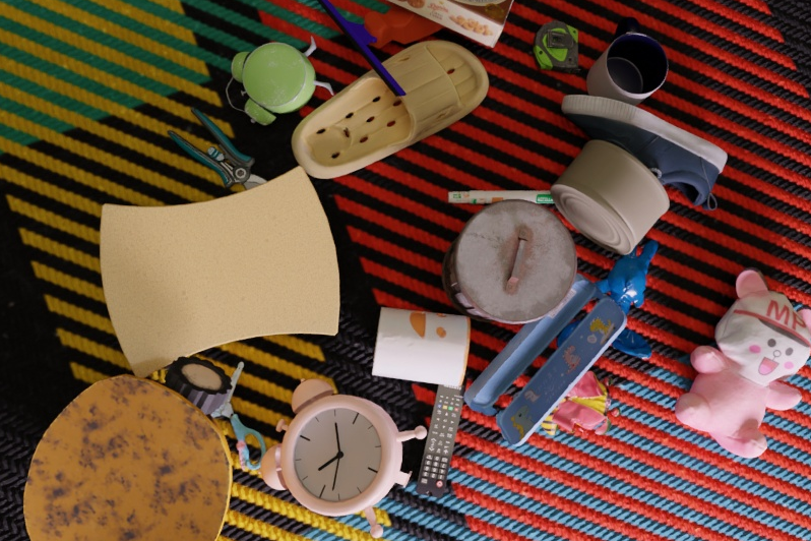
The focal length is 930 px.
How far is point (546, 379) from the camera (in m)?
1.050
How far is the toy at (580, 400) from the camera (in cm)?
113.3
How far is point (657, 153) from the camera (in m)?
1.129
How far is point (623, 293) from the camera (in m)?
1.113
